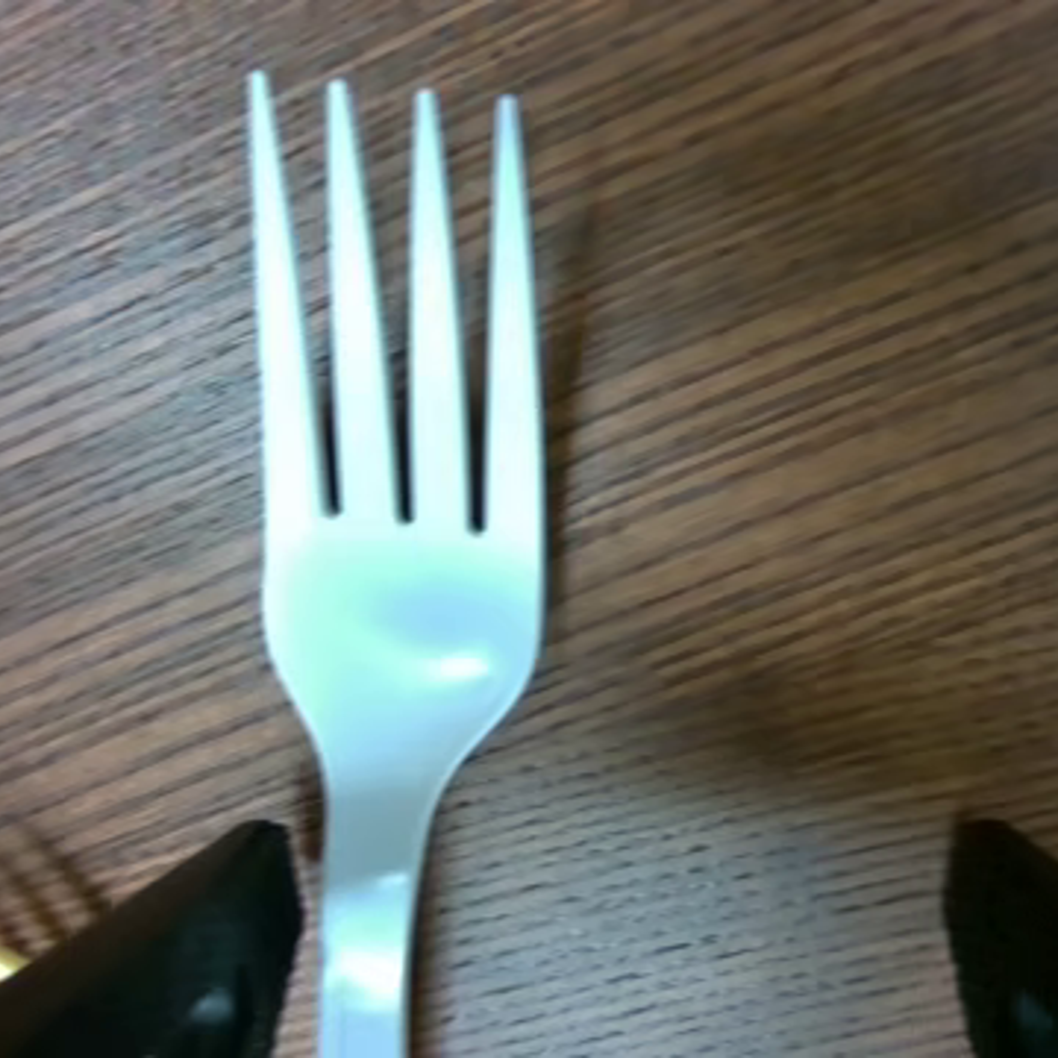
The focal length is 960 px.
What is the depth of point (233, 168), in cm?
8.8
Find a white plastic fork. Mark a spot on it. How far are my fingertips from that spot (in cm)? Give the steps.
Where the fingertips would meet: at (622, 869), depth ≈ 9.5 cm
White plastic fork: at (404, 598), depth ≈ 9.3 cm
Forward = object depth - fingertip depth = 9.3 - 9.5 = -0.2 cm
Right of the fingertips ≈ -2.1 cm
Down from the fingertips ≈ -2.7 cm
Straight-line distance = √(forward² + right² + down²) = √((-0.2)² + (-2.1)² + (-2.7)²) = 3.4 cm
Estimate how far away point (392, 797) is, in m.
0.099
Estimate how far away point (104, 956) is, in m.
0.066
